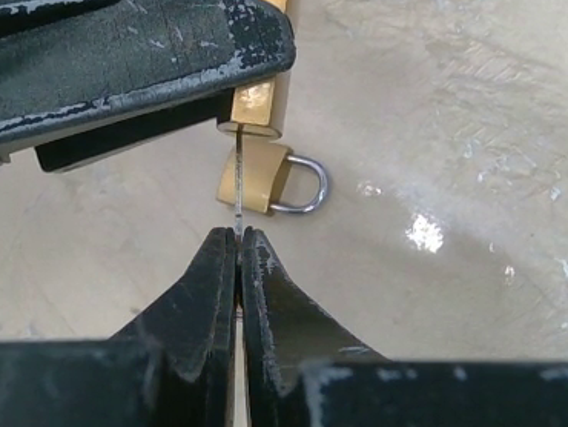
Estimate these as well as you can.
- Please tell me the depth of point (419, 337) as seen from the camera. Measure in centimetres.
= 26.1
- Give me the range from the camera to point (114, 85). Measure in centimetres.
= 11.4
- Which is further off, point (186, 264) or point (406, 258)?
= point (186, 264)
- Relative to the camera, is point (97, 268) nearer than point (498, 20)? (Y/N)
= N
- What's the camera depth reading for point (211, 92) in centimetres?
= 11.8
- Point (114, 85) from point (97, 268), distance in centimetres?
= 25.3
